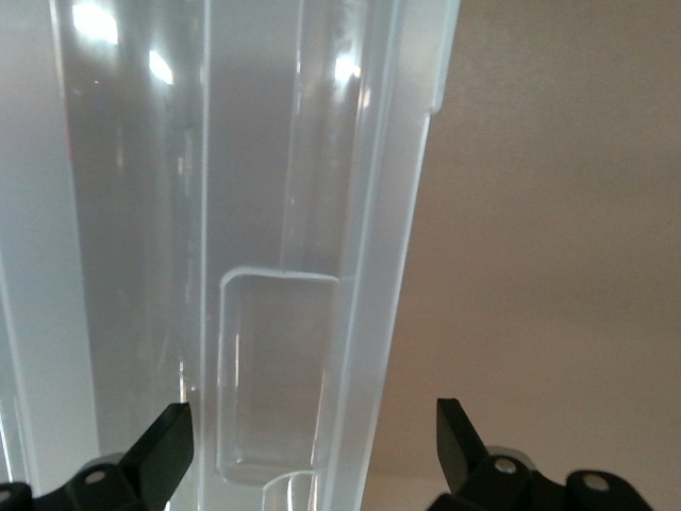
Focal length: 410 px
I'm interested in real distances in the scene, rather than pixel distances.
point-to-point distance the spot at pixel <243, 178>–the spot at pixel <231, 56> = 2.1 in
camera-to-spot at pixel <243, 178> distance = 8.0 in
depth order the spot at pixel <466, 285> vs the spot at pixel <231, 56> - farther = the spot at pixel <466, 285>
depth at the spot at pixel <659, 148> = 11.1 in
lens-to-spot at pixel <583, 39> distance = 10.1 in
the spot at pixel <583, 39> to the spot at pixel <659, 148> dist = 3.7 in
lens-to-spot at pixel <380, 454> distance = 14.5 in
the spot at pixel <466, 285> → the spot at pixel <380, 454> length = 6.8 in
